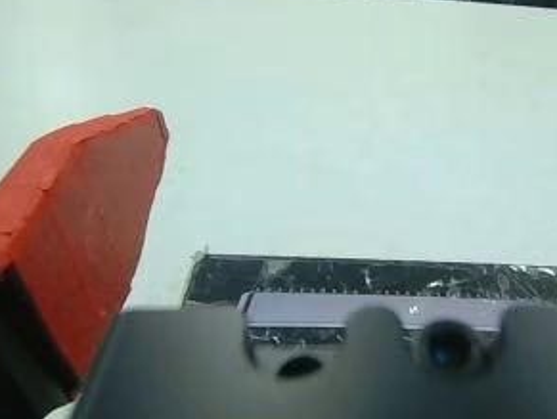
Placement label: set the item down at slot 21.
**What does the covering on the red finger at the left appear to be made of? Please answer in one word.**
Tape

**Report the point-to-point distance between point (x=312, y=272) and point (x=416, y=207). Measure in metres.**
about 0.096 meters

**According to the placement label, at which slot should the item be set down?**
The item should be set down at slot 21.

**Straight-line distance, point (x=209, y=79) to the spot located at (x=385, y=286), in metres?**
about 0.232 meters

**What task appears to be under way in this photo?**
The gripper appears to be positioned near a dark, flat item on a white surface, but the exact task is unclear.

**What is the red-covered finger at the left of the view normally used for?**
Gripping objects

